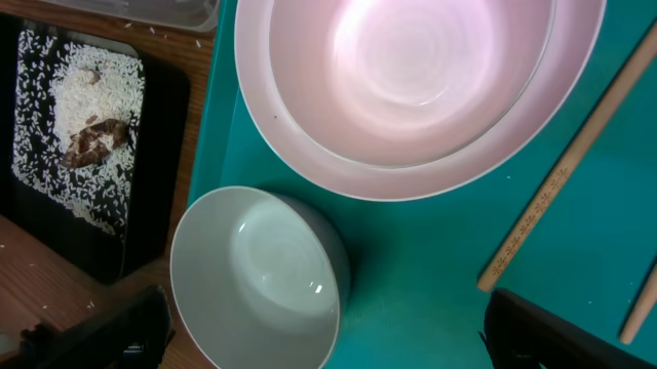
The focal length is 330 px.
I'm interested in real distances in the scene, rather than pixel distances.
A straight line from the point at (561, 108) to the point at (48, 40) would be 43.5 centimeters long.
A straight line from the point at (543, 18) to the point at (352, 309) would be 18.5 centimeters long.
A straight line from the point at (308, 293) to the point at (198, 316) would be 7.4 centimeters long.
The point at (48, 40) is at a depth of 32.7 centimeters.
The picture puts the point at (198, 316) at a depth of 22.0 centimeters.
